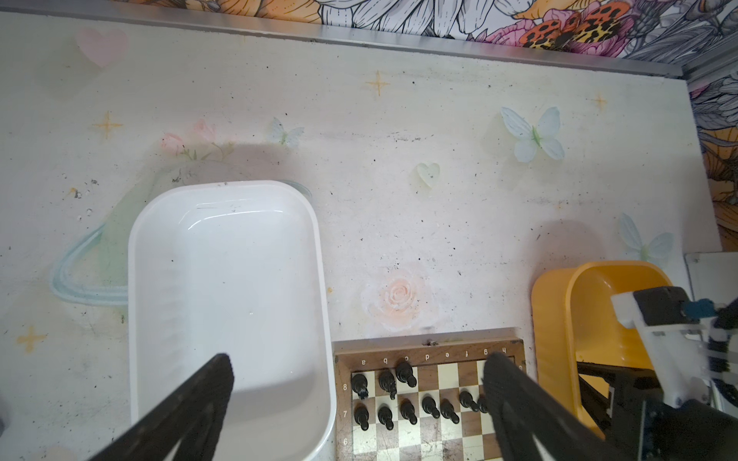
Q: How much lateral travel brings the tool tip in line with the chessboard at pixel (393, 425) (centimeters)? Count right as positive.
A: 3.8
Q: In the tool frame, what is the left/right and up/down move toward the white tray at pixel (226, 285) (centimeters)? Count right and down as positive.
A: (-14.6, 10.2)
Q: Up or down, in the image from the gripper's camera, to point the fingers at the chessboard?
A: down
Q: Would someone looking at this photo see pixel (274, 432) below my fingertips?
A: yes
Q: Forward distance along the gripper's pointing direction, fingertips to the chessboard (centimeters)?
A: 9.6
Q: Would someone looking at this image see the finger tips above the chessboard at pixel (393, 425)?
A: yes
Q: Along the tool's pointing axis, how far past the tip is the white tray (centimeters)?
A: 17.0
